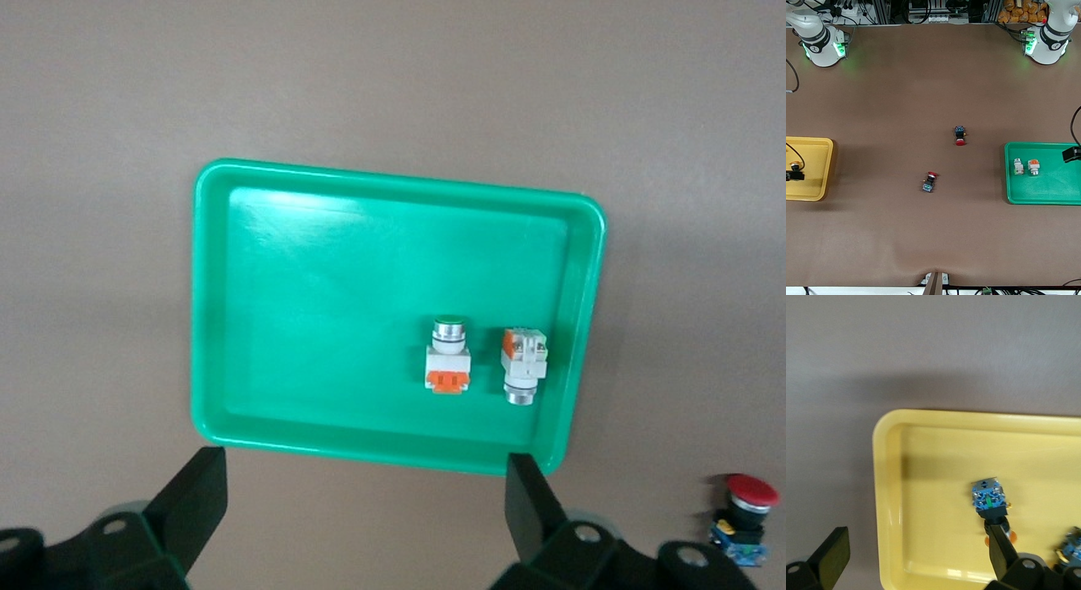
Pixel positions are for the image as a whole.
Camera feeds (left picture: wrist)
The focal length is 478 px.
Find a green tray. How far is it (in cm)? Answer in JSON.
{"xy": [309, 295], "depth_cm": 42.5}
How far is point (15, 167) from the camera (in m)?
0.407
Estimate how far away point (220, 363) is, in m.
0.437
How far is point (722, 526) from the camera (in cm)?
44.3
